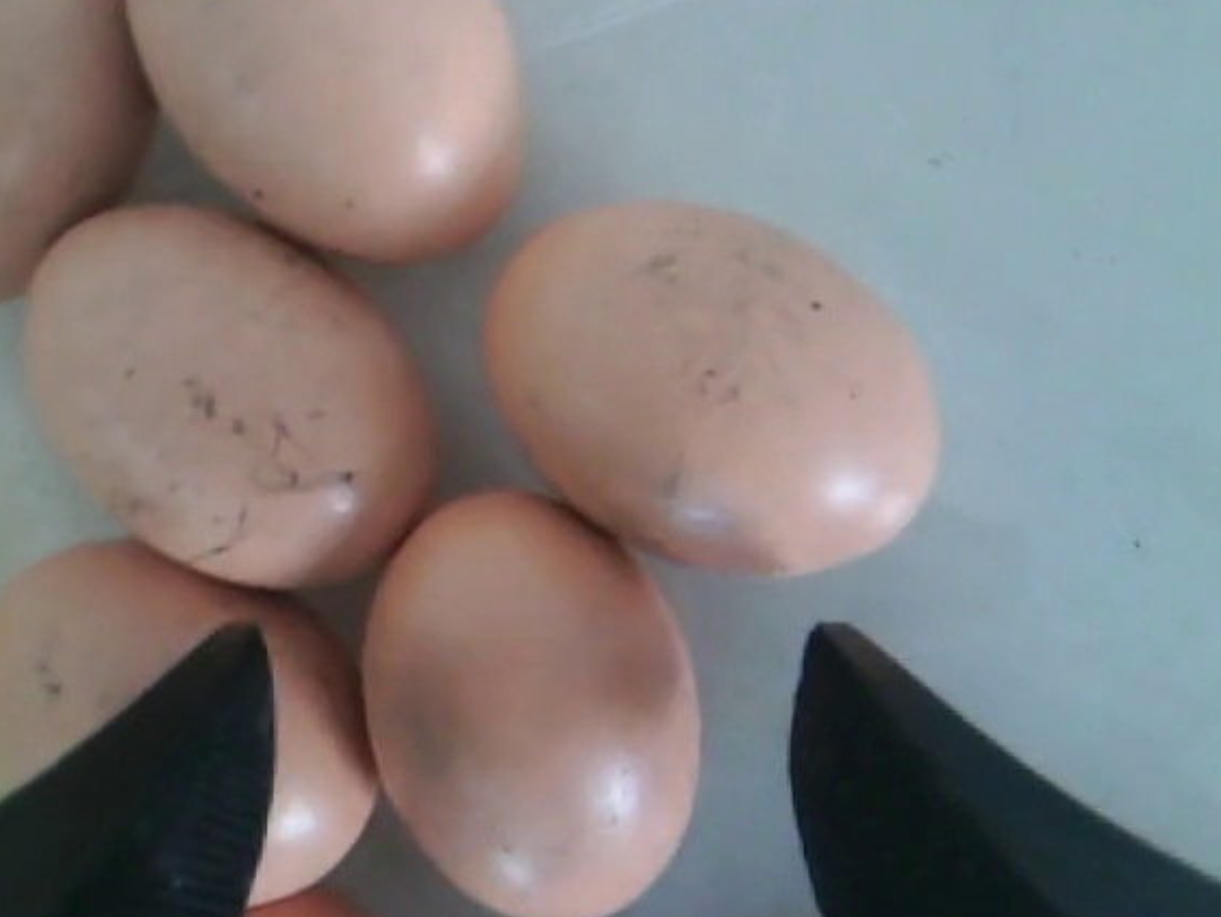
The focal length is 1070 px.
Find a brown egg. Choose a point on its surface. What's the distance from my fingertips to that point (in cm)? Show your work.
Where the fingertips would meet: at (537, 700), depth ≈ 12.0 cm
Brown egg: at (533, 709), depth ≈ 12.4 cm
Ahead = object depth − fingertip depth = 12.4 − 12.0 = 0.4 cm
Right of the fingertips ≈ 0.0 cm
Down from the fingertips ≈ 0.2 cm
Straight-line distance = √(ahead² + right² + down²) = √(0.4² + 0.0² + 0.2²) = 0.4 cm
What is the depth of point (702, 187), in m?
0.161
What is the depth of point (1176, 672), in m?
0.158
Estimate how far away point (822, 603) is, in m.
0.163
